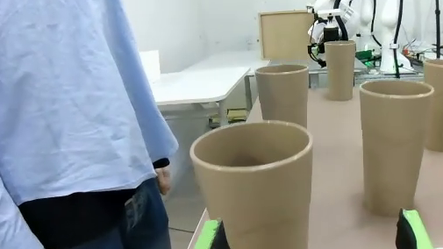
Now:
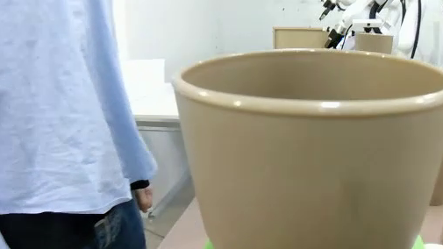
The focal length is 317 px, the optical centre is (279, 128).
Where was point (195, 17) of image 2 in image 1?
[178, 10]
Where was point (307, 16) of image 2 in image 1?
[288, 1]
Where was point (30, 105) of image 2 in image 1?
[55, 86]
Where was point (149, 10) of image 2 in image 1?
[135, 6]
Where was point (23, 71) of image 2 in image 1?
[47, 53]
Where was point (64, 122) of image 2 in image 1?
[90, 100]
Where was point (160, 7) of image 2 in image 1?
[144, 2]
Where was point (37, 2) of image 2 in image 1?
out of view
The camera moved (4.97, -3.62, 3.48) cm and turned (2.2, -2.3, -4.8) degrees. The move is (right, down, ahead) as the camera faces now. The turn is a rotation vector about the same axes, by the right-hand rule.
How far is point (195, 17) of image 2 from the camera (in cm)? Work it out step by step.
Match in image 1: (178, 10)
Lens distortion: too large to triangulate
Estimated depth ≈ 274.9 cm
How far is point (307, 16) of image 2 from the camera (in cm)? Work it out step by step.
Match in image 1: (288, 1)
Lens distortion: too large to triangulate
Estimated depth ≈ 345.2 cm
